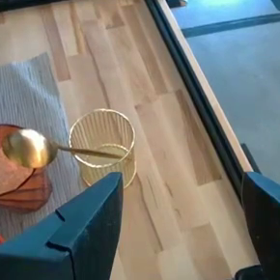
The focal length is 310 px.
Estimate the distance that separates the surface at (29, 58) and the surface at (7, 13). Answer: Approx. 13.3 cm.
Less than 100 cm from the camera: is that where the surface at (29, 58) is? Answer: Yes.
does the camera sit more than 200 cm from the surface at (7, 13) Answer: No.
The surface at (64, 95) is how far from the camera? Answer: Approx. 53.9 cm.
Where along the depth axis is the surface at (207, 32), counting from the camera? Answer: Approx. 177.4 cm.
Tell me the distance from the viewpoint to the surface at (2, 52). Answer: Approx. 58.0 cm.
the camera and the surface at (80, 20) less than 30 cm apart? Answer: No.
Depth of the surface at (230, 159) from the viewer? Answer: Approx. 47.7 cm.
